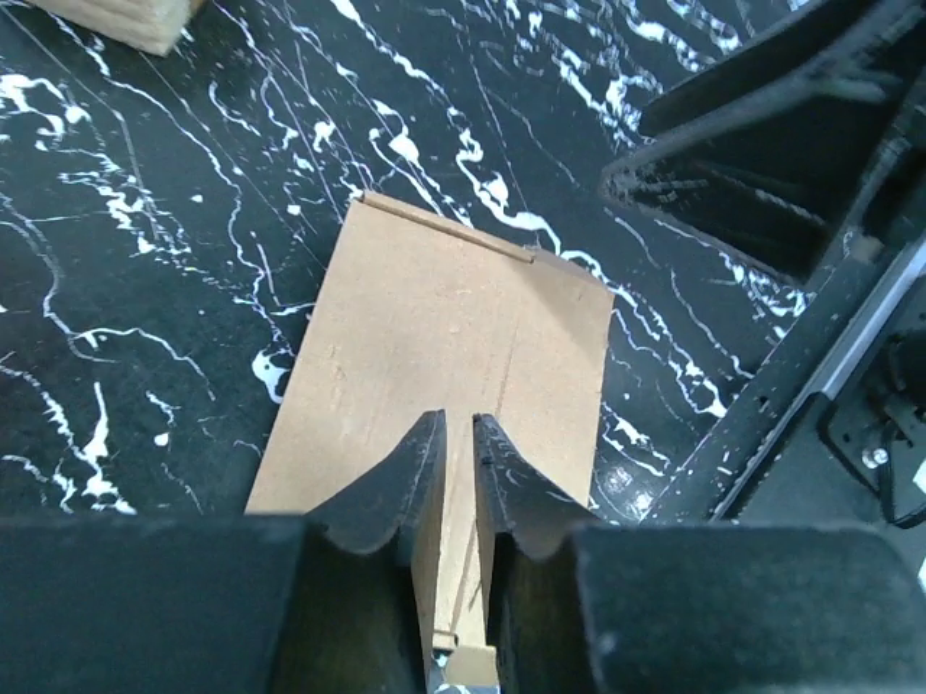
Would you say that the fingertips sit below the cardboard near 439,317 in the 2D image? Yes.
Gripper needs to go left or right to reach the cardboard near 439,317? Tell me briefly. Looks like left.
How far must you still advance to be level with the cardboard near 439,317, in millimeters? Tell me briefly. Still 97mm.
